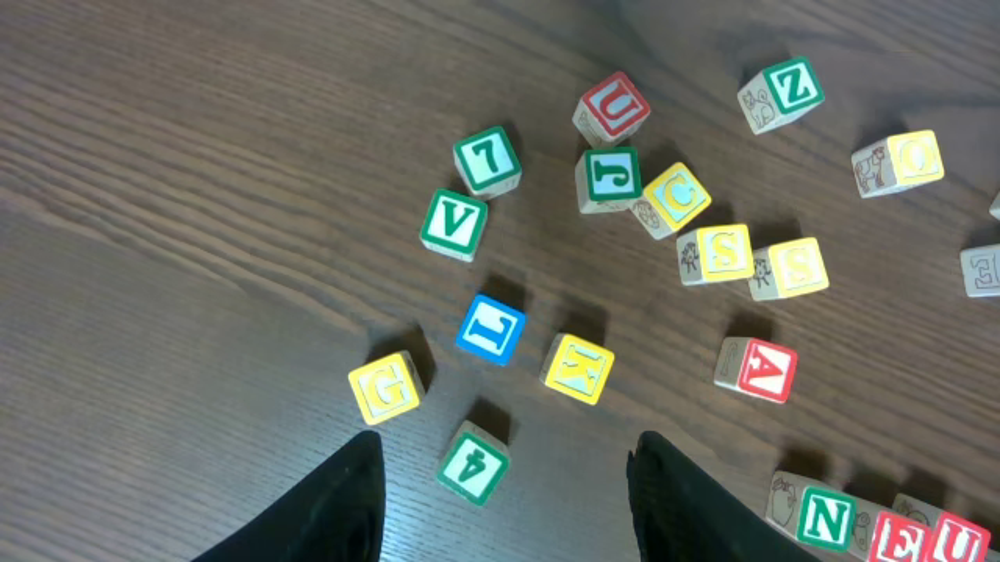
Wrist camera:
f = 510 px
Relative to where the gripper currently aims, the red-faced cube at [900, 539] lies twenty-two centimetres to the right and seventeen centimetres down.
The arm's lateral step to align the jaws with the yellow cube at [386, 384] is six centimetres to the left.
The forward offset of the yellow cube at [386, 384] from the gripper's fingertips along the gripper's axis is fourteen centimetres.
Depth-wise, along the approach, the red-faced cube at [900, 539] lies in front of the fingers by eleven centimetres.
